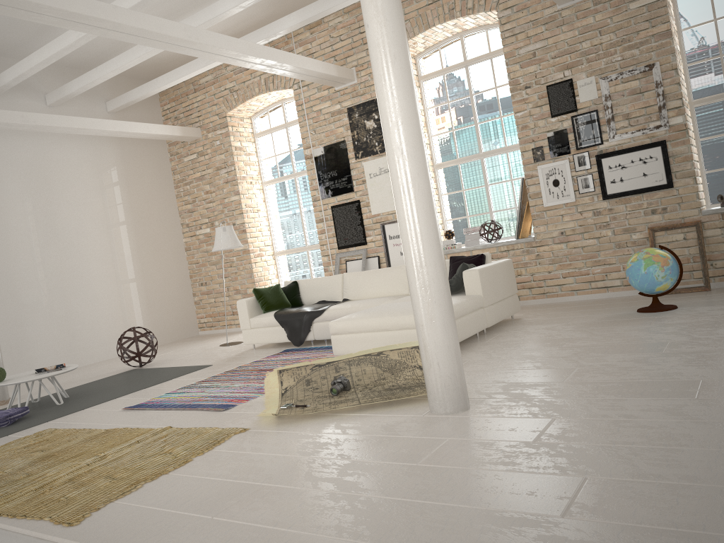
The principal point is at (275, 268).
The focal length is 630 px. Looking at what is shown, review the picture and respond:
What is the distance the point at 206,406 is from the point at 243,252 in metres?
5.92

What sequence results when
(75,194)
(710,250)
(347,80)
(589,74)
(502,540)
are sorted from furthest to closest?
(75,194), (347,80), (589,74), (710,250), (502,540)

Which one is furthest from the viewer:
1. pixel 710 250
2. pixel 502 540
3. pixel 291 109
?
pixel 291 109

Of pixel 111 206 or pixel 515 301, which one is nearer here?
pixel 515 301

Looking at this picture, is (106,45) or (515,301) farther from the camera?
(106,45)

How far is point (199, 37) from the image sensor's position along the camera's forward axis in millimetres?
6658

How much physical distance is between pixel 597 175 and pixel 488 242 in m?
1.57

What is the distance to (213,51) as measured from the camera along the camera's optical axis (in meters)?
6.97

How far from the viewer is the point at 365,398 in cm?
446

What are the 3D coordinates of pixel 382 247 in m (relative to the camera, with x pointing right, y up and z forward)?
(1.58, 0.31, 9.22)

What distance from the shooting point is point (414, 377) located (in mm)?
4847

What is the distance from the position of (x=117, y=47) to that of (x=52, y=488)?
25.7ft

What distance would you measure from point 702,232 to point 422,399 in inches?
182

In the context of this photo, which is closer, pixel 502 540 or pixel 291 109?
pixel 502 540

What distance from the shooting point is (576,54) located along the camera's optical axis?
7387mm

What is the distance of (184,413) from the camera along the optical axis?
16.5 ft

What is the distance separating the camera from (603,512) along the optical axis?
221 centimetres

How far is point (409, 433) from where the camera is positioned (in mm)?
3509

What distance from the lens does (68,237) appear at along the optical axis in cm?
984

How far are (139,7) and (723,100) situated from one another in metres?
6.65

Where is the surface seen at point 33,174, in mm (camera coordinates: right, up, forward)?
(-3647, 1408, 9517)

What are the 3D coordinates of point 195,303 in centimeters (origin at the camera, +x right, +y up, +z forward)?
(-148, -66, 1173)

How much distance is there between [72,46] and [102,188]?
10.2ft
